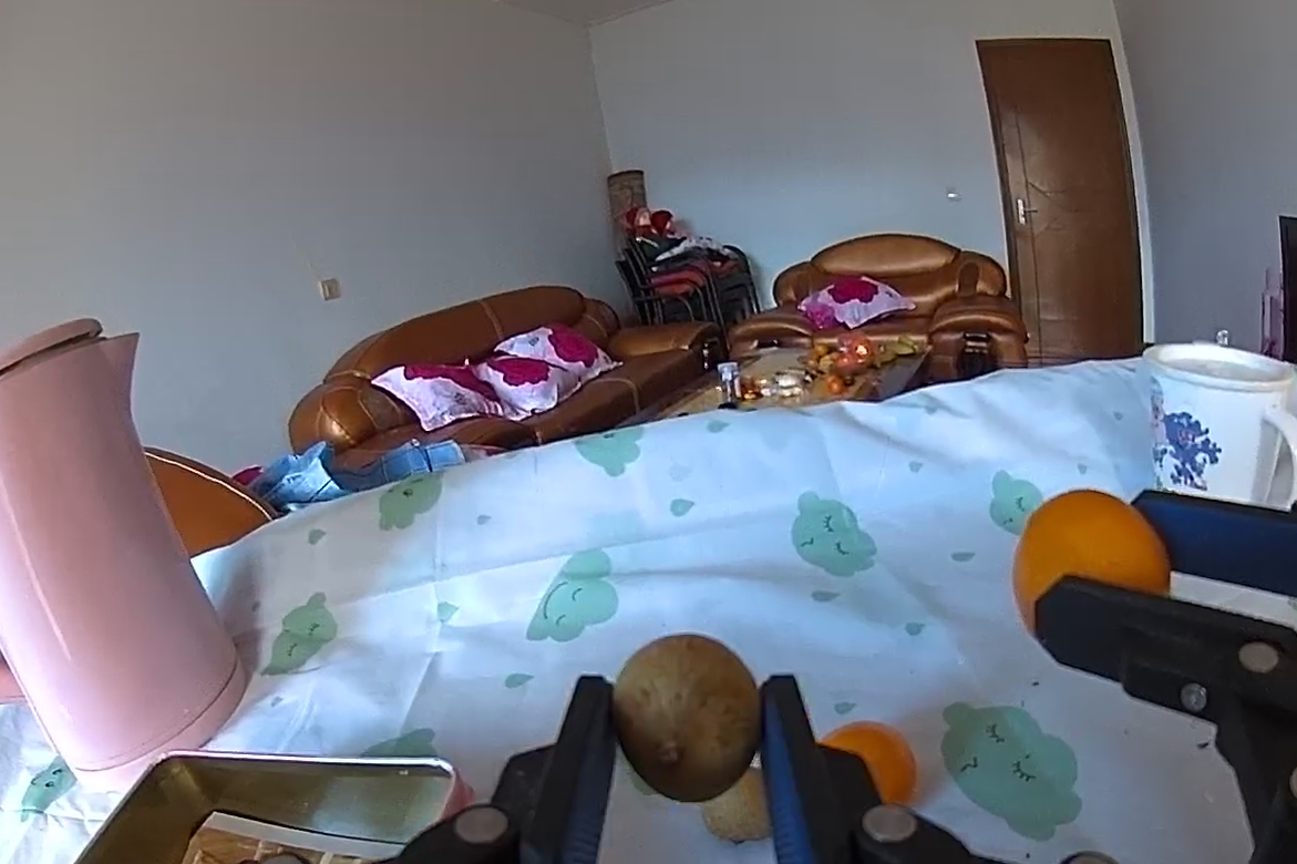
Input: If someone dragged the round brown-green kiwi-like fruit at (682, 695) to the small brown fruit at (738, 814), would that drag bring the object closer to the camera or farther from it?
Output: farther
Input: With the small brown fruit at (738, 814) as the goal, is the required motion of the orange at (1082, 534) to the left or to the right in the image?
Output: left
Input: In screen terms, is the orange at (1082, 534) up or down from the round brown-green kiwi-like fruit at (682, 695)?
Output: up
